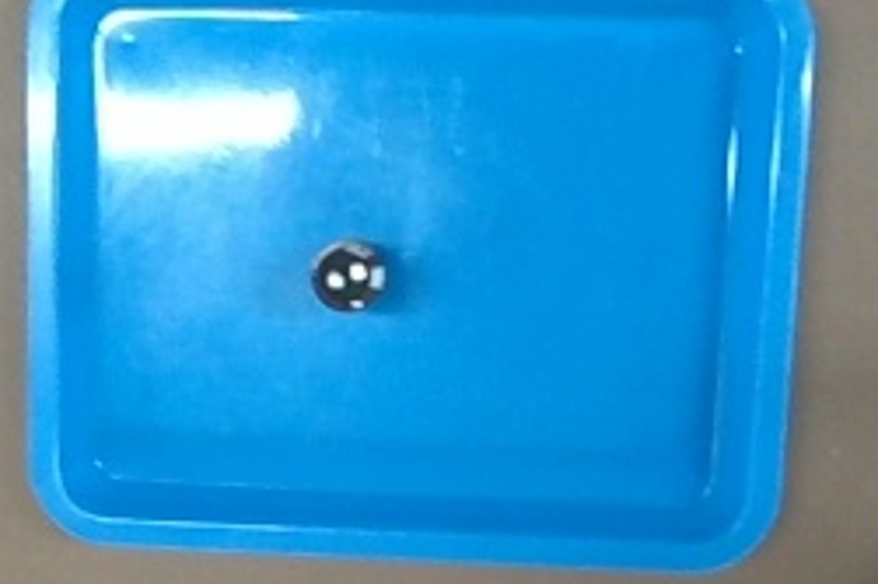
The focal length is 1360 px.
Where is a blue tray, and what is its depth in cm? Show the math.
Position in the image: (554, 138)
Endpoints: (28, 236), (794, 266)
Size in pixels = sqrt((794 - 28)^2 + (266 - 236)^2) = 767 px
Actual size: about 33.3 cm
Distance = focal length * actual size / size in pixels = 1360 * 33.3 / 767 = 59.0 cm
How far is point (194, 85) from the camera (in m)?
0.609
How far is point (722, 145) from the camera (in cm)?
59.9
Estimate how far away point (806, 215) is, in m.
0.603
